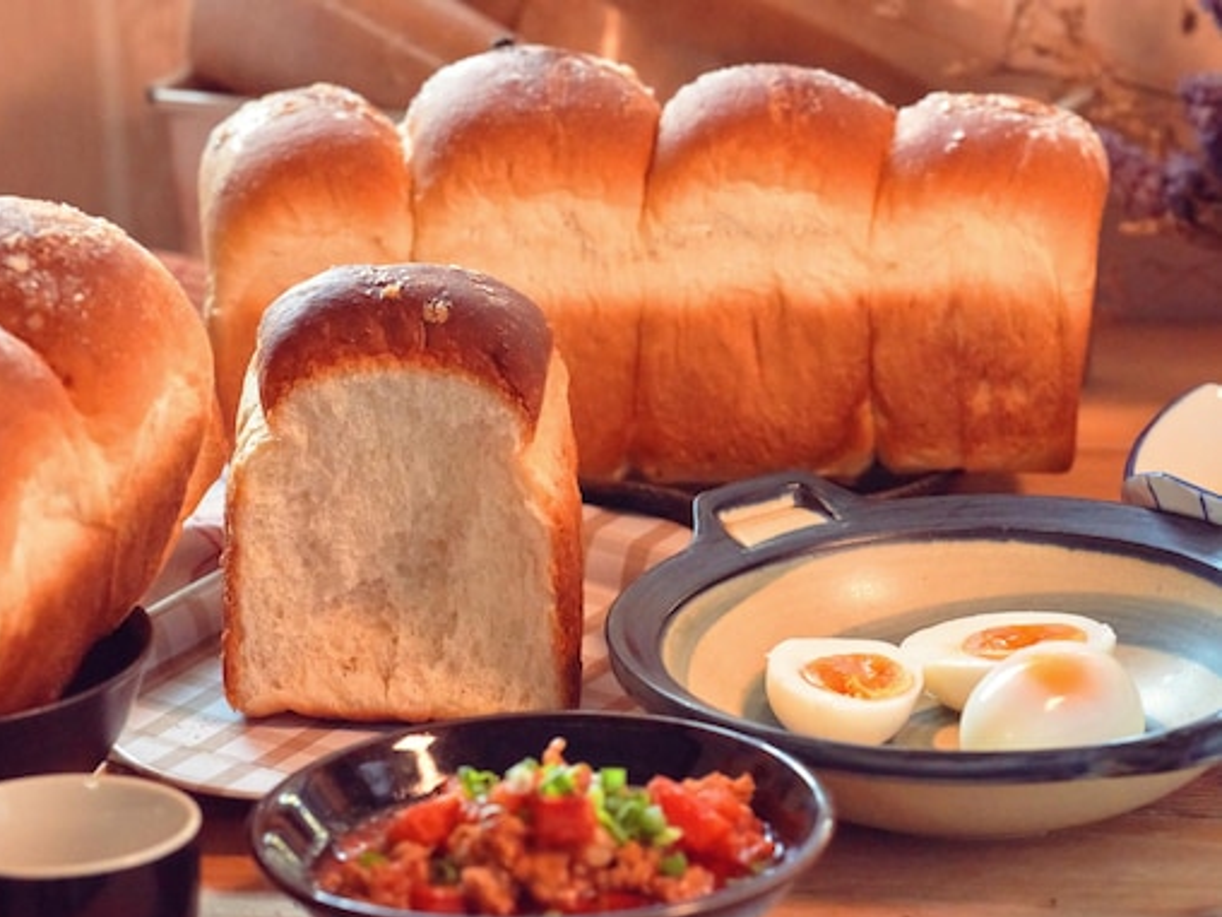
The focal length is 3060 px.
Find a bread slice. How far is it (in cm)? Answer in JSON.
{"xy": [402, 506], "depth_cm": 88.2}
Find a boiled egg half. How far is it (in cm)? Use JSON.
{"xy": [994, 646], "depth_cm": 87.1}
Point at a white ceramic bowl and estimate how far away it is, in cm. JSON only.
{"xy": [910, 590], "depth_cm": 91.3}
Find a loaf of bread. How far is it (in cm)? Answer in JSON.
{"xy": [727, 256], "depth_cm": 107.5}
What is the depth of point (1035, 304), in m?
1.07
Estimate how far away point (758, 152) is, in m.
1.05
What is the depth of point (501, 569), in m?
0.88
